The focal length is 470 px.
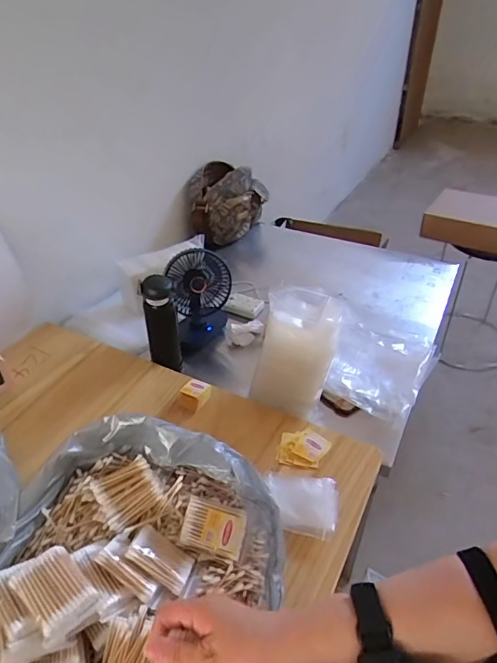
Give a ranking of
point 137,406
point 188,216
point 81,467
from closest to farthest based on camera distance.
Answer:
point 81,467 → point 137,406 → point 188,216

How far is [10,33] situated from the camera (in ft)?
3.352

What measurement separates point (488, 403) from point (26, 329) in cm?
145.6

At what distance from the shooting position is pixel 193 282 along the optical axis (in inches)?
40.56

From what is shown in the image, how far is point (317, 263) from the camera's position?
1.525 metres

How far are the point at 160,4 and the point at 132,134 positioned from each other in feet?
1.605

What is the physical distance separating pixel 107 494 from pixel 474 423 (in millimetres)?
1336

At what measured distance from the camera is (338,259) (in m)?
1.490

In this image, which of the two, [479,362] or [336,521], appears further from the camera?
[479,362]

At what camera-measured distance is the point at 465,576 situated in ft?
1.318

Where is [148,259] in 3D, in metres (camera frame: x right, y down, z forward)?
(-0.245, -0.177, 1.144)

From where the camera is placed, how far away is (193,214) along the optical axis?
4.813 feet

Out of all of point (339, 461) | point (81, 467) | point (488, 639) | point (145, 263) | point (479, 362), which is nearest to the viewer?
point (488, 639)

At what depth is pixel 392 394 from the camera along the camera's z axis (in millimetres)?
911

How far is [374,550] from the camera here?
117.6 centimetres

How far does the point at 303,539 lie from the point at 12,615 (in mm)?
357

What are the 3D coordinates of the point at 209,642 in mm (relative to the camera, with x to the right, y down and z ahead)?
(-33, 260, 390)

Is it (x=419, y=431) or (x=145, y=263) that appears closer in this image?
(x=145, y=263)

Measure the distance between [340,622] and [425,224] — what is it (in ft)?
4.740

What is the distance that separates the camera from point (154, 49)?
937 millimetres

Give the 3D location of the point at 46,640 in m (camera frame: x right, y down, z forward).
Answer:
(-0.191, 0.292, 0.440)

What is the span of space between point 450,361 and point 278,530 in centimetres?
140.1

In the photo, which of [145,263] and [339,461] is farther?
[145,263]
